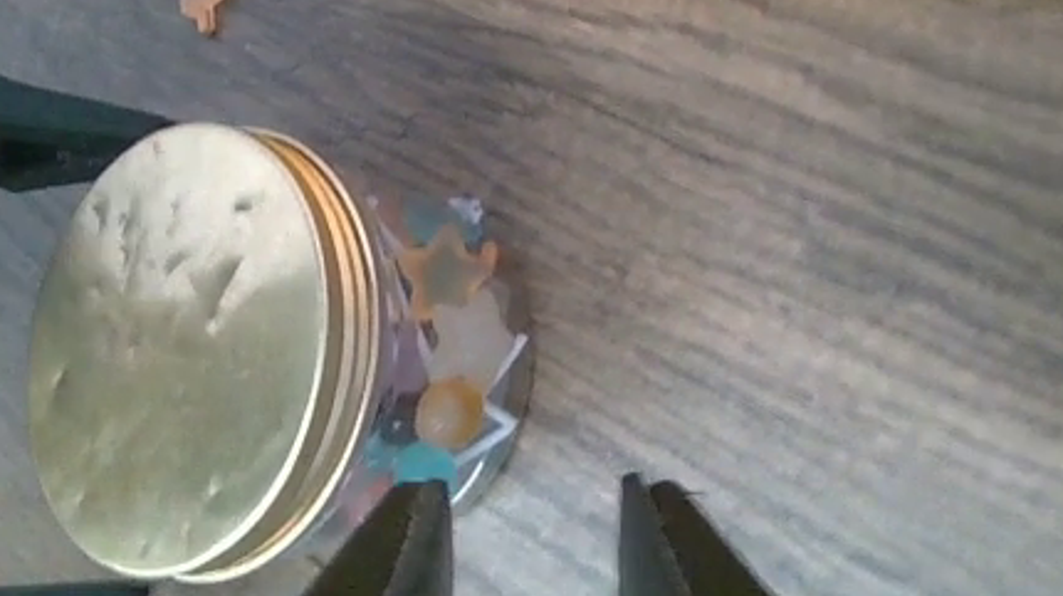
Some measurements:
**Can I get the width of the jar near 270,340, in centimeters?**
7.3

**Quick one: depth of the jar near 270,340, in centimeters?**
16.2

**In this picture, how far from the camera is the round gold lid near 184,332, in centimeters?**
17.3

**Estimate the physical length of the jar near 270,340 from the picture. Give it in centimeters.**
10.2

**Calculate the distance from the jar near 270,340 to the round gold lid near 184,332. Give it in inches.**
0.9

